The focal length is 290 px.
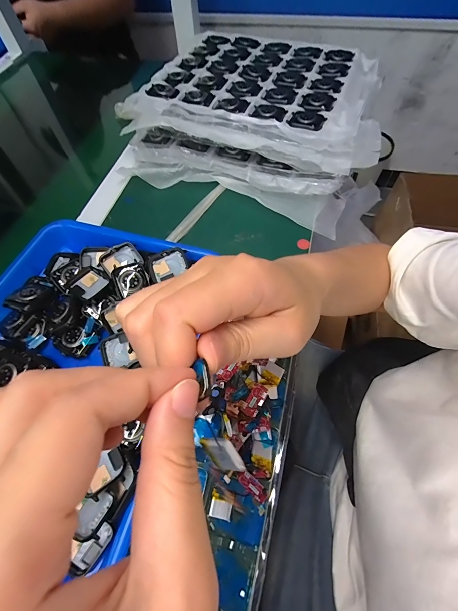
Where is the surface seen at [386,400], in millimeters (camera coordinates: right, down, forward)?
(154, 92, 287)

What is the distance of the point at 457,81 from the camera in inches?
29.63

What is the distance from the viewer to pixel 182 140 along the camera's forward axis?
1.473ft

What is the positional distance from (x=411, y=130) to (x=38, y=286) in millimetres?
1093

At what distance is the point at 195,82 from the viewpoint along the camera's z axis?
0.450 m

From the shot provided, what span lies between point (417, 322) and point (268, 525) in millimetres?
224

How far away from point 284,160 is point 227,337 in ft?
1.161

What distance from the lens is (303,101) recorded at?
0.406m

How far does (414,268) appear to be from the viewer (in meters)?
0.273

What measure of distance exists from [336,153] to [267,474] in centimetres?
38.0

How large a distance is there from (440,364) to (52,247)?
18.32 inches

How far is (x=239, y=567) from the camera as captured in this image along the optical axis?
234mm

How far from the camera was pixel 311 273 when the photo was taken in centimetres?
18.5

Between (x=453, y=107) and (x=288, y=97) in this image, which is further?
(x=453, y=107)

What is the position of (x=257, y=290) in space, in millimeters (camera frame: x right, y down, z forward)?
(12, -7, 128)

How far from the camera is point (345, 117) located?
383mm

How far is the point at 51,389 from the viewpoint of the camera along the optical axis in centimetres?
8.1

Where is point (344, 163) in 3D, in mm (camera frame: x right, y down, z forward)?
(147, -182, 377)

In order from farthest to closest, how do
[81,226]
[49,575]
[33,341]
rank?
[81,226], [33,341], [49,575]

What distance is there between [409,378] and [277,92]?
1.348ft

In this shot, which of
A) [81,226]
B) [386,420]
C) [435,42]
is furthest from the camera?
[435,42]

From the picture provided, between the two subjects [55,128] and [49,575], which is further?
[55,128]

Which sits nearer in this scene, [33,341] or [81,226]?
[33,341]
